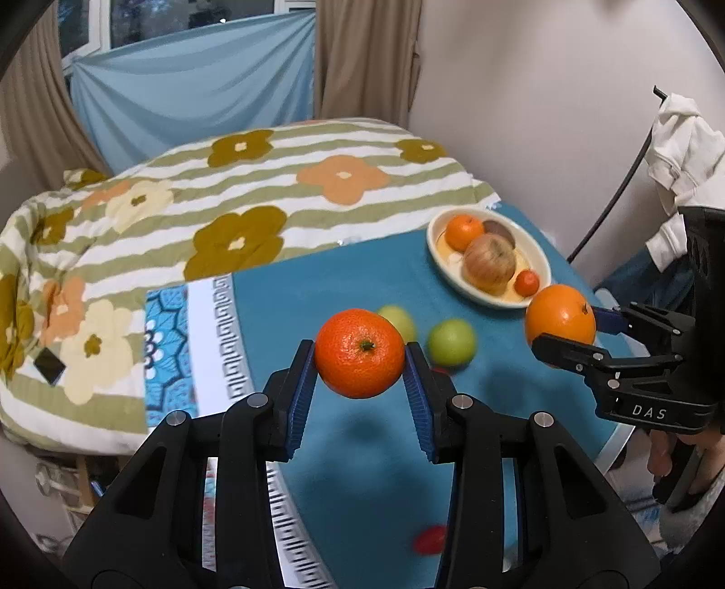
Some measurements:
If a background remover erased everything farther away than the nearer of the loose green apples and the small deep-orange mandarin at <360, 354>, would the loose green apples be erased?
yes
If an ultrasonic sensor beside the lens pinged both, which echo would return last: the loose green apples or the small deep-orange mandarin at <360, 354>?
the loose green apples
